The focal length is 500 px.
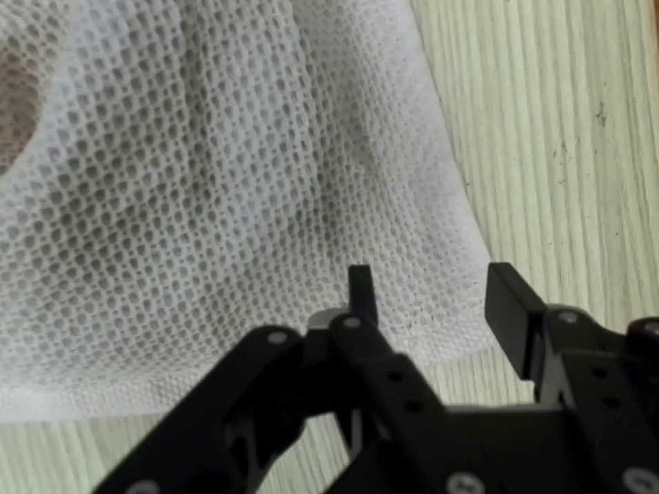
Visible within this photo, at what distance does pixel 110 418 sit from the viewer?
23.4cm

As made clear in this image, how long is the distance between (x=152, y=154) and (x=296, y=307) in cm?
8.4

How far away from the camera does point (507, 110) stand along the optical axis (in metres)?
0.212

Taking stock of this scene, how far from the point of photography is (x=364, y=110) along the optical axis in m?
0.202

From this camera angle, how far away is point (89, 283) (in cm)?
18.9

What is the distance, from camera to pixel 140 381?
0.218 metres

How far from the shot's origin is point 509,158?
0.216 m

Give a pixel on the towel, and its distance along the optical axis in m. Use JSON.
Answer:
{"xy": [171, 240], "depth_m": 0.190}

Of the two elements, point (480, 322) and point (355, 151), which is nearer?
point (355, 151)

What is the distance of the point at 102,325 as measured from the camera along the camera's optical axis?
0.195 metres

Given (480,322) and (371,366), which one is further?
(480,322)

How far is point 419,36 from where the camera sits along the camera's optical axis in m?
0.205

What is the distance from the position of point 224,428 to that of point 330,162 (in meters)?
0.125

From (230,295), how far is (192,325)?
19 millimetres

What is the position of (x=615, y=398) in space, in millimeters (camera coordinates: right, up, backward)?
(51, -27, -88)

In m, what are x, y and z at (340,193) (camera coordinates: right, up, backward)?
(0.004, 0.021, -0.202)

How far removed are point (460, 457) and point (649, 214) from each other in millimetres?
199

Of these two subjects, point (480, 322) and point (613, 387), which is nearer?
point (613, 387)
